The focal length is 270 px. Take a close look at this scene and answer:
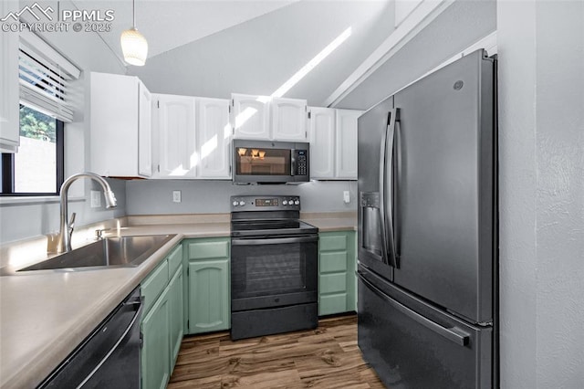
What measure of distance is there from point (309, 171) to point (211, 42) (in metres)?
1.65

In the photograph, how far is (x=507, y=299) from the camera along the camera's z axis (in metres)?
1.03

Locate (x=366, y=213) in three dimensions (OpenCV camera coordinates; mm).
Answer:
(497, 125, 1773)

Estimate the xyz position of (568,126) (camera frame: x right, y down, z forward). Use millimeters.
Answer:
(1046, -257, 1002)

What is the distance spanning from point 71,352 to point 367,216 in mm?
1551

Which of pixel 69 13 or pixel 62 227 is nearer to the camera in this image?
pixel 62 227

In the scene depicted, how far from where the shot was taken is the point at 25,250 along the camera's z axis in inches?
49.6

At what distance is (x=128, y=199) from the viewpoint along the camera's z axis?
2.61 m

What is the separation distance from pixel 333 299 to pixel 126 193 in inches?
88.1

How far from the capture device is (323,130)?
8.97ft

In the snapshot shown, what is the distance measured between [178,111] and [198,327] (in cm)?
183

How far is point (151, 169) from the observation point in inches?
89.9

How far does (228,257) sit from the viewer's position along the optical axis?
2.15 metres

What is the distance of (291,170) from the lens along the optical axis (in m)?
2.51

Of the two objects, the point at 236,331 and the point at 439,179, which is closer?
the point at 439,179

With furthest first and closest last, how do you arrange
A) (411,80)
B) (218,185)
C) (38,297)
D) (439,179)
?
(218,185)
(411,80)
(439,179)
(38,297)

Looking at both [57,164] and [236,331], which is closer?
[57,164]

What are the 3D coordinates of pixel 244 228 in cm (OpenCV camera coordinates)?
(-41, 30, 229)

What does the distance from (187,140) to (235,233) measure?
0.98 m

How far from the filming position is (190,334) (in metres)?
2.15

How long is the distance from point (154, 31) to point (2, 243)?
2036 millimetres

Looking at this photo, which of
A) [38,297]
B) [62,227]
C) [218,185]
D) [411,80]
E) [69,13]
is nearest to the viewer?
[38,297]

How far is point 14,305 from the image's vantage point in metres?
0.72
